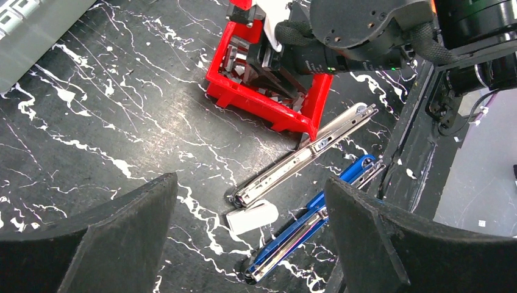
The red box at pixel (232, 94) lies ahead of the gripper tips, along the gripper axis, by 7 inches.
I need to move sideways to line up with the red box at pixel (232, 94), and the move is 1 inch left.
